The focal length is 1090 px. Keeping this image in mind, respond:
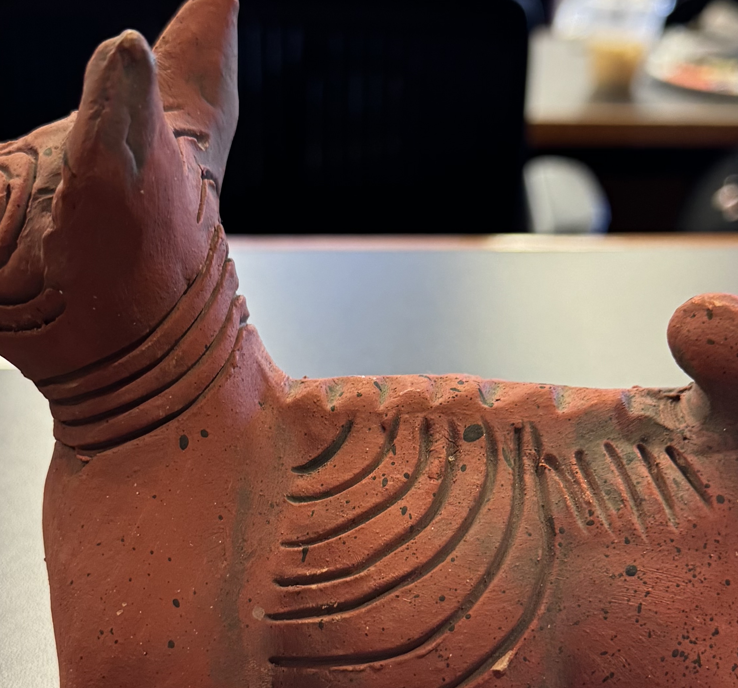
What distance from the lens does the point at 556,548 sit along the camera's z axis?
0.43 metres

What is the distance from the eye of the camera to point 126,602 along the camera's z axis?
43 centimetres

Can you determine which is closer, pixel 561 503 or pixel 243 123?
pixel 561 503

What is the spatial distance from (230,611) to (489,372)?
468mm

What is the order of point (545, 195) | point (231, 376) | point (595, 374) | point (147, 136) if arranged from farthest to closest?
point (545, 195), point (595, 374), point (231, 376), point (147, 136)

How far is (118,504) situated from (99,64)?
0.58ft

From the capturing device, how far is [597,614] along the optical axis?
0.43m

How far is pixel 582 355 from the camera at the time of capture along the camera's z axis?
2.97 ft

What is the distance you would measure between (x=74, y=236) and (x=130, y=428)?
0.29 ft

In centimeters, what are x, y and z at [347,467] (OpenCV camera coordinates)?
(-1, 5, 45)

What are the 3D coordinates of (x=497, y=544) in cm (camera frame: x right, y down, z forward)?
(5, 8, 43)

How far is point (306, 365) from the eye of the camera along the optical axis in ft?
2.83

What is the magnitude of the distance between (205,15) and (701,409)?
0.27 meters

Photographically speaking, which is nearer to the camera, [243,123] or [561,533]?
[561,533]

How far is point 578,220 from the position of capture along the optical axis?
1.39 metres

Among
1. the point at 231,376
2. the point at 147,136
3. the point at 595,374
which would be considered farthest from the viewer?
the point at 595,374

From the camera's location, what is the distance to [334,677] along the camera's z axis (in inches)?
17.0

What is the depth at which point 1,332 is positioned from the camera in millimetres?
427

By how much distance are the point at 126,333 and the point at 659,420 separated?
218mm

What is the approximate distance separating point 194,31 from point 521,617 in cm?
28

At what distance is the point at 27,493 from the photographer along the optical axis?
2.45 ft

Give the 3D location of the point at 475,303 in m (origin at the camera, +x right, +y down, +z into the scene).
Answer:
(0.10, -0.04, 1.00)

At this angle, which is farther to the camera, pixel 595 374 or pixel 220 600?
pixel 595 374
